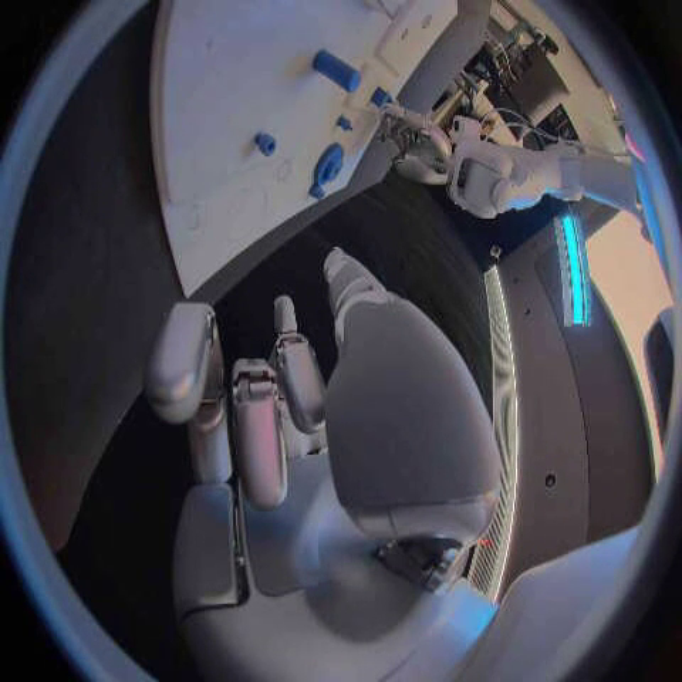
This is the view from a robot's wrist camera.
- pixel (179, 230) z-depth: 11.7 centimeters
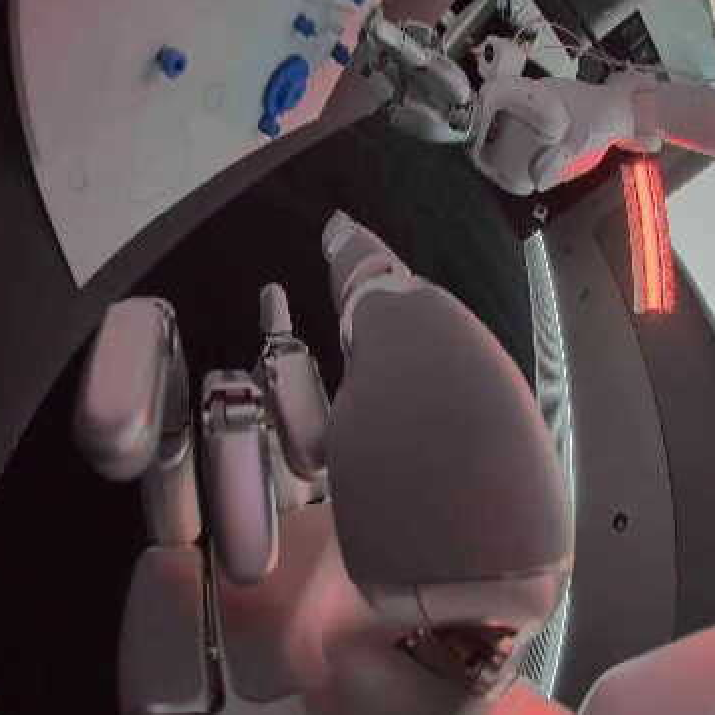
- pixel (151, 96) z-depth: 10.3 centimeters
